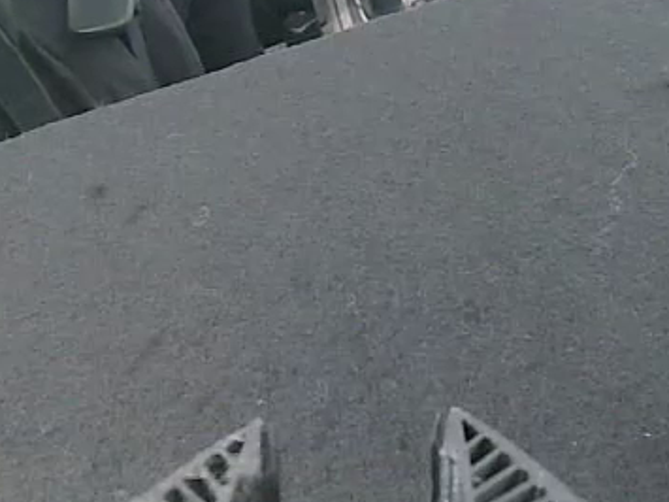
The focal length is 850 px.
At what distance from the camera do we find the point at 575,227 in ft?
0.98

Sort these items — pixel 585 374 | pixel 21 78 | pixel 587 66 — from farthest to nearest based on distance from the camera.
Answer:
1. pixel 21 78
2. pixel 587 66
3. pixel 585 374

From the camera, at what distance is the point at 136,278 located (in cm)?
33.5

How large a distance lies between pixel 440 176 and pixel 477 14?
10.0 centimetres

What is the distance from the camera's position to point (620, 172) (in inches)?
12.18

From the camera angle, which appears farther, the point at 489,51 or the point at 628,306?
the point at 489,51

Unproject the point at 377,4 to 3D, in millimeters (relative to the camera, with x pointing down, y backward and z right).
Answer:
(-398, -1423, 70)

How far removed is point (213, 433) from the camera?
10.96 inches

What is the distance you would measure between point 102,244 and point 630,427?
0.22 meters

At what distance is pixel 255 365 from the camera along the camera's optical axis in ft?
0.96

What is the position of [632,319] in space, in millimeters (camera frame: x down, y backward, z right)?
(22, -268, 94)

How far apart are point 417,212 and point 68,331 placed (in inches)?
5.49

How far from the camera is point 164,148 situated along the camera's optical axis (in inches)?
15.07

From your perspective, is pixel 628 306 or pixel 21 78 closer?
pixel 628 306

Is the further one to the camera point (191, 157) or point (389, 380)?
point (191, 157)

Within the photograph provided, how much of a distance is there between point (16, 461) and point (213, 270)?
3.83 inches

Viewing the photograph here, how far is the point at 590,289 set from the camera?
280mm

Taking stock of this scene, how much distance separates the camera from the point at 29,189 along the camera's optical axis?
0.39m

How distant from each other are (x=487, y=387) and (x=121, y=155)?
0.677 ft

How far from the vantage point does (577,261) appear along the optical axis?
28.8cm

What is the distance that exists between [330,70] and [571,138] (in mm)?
118

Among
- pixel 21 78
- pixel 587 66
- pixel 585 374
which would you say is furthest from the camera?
pixel 21 78

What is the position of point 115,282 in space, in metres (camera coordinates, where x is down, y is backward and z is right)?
(0.012, -0.336, -0.086)
